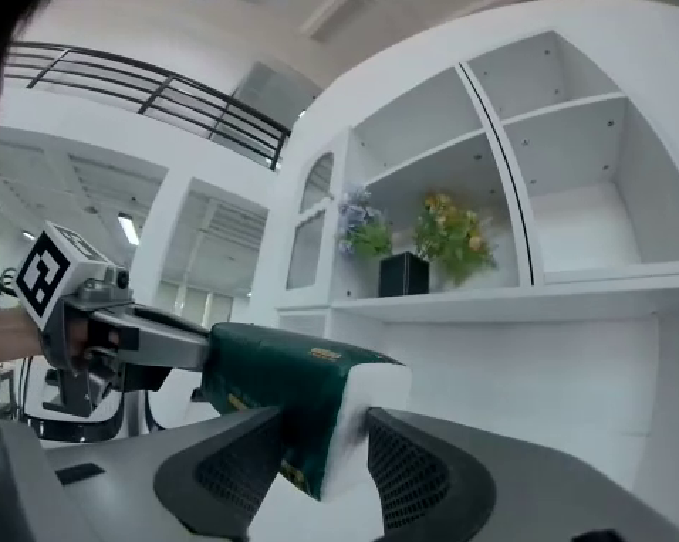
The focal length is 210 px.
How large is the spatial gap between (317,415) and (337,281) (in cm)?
46.0

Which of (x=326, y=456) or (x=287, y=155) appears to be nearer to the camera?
(x=326, y=456)

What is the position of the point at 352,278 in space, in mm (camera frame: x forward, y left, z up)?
(586, -37, -21)

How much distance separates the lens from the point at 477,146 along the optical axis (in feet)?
1.231

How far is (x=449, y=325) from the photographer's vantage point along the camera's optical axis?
0.511 metres

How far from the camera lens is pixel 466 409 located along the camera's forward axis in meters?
0.405

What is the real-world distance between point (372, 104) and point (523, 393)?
159.6cm

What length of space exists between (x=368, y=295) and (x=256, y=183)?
6.168ft

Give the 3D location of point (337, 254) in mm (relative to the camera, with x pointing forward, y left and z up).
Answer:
(563, 6, 43)

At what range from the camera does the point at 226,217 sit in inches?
91.84

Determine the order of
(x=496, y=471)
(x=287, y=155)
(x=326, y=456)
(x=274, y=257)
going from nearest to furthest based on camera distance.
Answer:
(x=496, y=471), (x=326, y=456), (x=274, y=257), (x=287, y=155)

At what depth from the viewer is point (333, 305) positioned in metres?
0.516

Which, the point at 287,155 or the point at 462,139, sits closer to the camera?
the point at 462,139

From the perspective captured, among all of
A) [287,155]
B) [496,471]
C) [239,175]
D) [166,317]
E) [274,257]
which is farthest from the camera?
[287,155]

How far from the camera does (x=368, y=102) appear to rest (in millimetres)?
1254

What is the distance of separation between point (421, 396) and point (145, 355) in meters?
0.596

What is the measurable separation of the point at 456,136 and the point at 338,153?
42.3cm

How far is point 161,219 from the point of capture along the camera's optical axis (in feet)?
4.532

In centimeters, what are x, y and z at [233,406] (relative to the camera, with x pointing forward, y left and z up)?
(11.5, 7.0, -8.8)

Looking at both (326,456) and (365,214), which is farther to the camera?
(365,214)

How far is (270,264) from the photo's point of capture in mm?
1603

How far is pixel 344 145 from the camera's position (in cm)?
69.4

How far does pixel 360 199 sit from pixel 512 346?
0.482 meters
